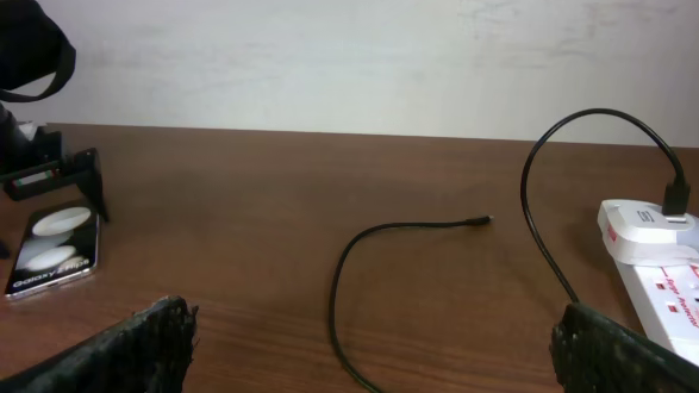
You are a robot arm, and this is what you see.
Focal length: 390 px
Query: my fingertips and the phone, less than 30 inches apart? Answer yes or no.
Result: yes
